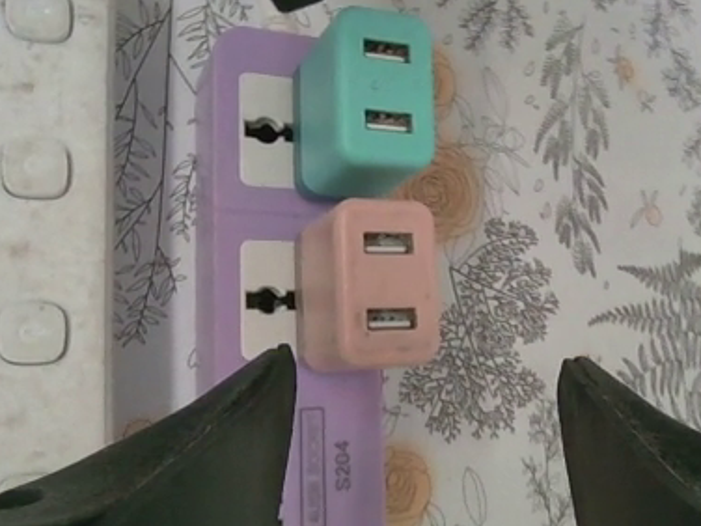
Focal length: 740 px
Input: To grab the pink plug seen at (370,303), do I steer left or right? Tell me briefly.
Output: The pink plug seen at (370,303)? left.
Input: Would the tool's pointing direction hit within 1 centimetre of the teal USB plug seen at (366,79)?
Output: No.
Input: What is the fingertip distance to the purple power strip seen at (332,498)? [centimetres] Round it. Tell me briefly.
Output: About 8 centimetres from the purple power strip seen at (332,498).
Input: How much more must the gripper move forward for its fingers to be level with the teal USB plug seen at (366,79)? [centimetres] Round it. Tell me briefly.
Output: About 7 centimetres.
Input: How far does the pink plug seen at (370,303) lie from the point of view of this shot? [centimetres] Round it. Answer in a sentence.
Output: That's 17 centimetres.
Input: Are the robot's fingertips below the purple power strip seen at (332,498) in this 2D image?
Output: No.
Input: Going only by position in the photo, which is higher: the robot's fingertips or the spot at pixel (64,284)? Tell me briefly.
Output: The spot at pixel (64,284) is higher in the photo.
